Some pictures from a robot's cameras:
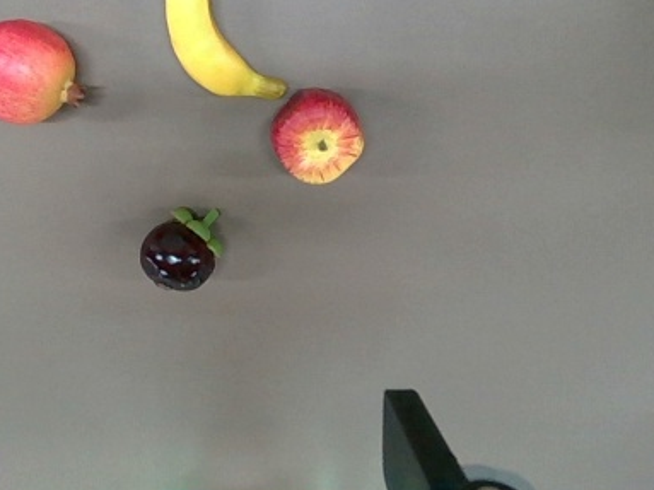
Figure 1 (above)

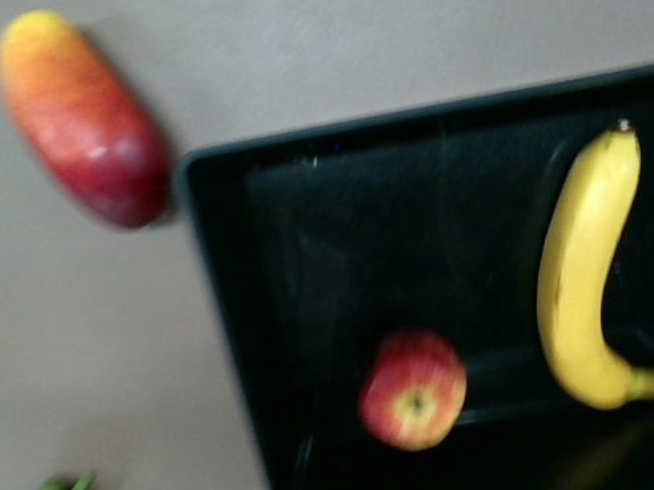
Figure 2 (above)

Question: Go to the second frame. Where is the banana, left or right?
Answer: Right

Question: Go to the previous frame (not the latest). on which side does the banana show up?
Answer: Left

